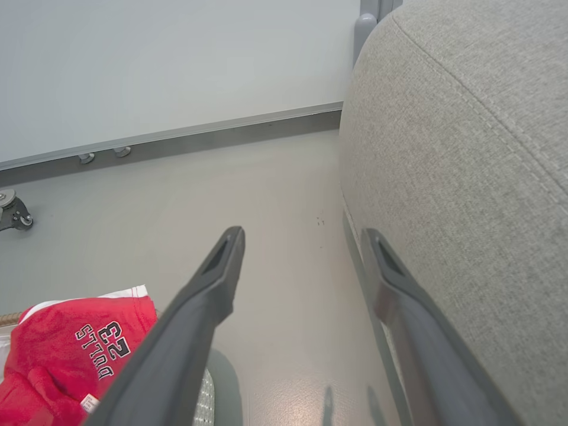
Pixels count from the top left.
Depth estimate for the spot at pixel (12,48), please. approx. 18.4 inches
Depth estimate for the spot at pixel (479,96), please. approx. 6.2 inches
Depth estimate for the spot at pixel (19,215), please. approx. 22.7 inches
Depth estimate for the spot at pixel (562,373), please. approx. 4.1 inches
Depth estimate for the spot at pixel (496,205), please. approx. 5.4 inches
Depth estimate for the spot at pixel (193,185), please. approx. 24.1 inches
